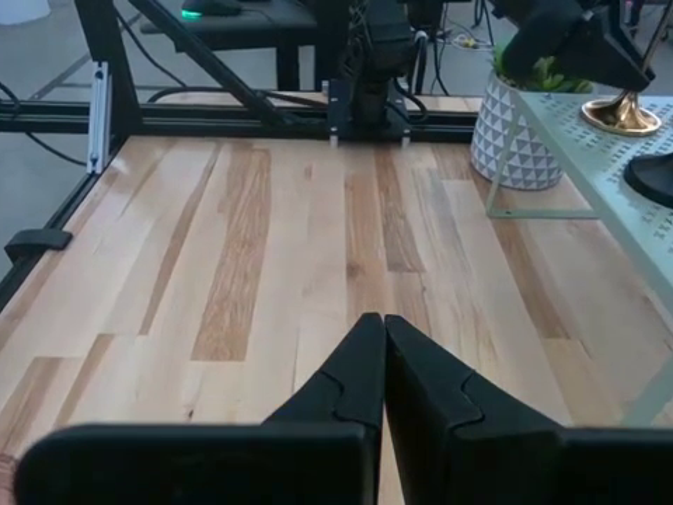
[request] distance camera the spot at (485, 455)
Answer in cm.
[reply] Approx. 4.7 cm
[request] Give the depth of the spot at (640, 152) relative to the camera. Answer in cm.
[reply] Approx. 36.8 cm
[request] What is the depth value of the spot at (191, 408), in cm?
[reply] Approx. 34.8 cm
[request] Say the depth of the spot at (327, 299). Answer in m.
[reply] Approx. 0.440 m
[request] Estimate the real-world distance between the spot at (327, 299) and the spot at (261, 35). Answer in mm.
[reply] Approx. 712 mm
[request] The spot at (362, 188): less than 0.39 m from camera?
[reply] No
